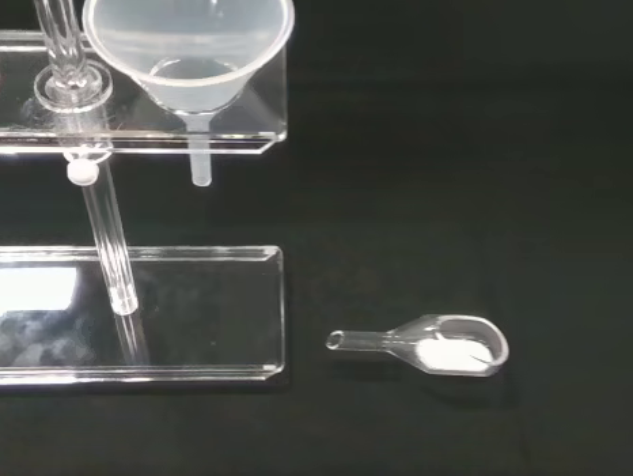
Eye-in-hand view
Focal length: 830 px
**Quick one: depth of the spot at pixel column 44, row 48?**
39.0 cm

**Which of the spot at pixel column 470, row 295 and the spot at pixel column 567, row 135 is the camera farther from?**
the spot at pixel column 567, row 135

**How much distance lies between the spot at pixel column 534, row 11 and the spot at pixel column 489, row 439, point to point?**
42.8 cm

